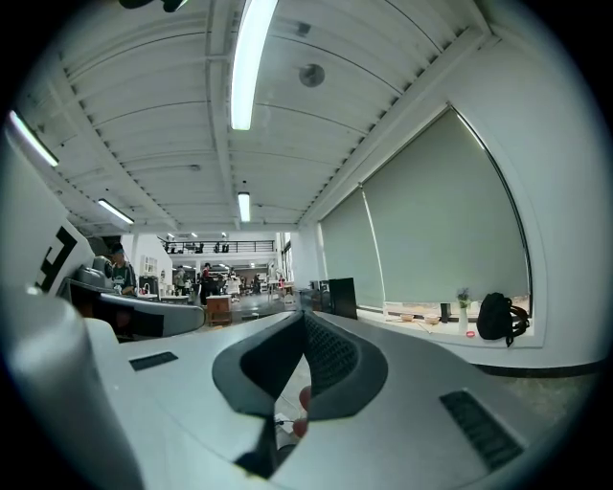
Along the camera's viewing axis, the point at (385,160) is 1.70 meters out.
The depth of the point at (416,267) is 1.45 meters.
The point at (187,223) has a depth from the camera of 3.45 meters.
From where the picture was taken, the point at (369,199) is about 2.14 meters away.
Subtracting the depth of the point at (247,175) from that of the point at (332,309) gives -0.40 meters.
